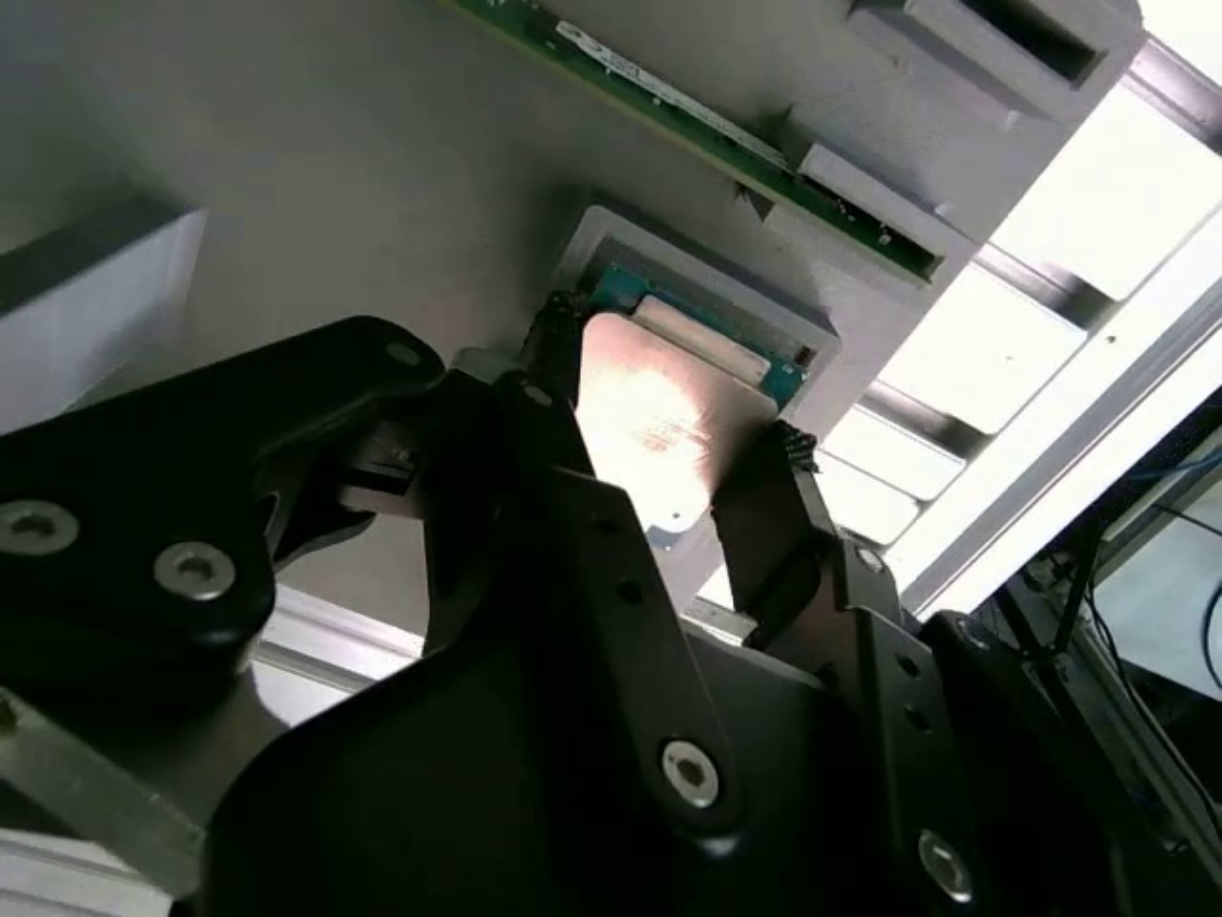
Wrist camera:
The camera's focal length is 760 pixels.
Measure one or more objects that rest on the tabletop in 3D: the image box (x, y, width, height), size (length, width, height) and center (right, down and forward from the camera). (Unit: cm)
1. gray plastic slot holder: [748, 122, 232, 186], [5.1, 1.8, 3.0], [4.9, -4.3, 14.1] cm

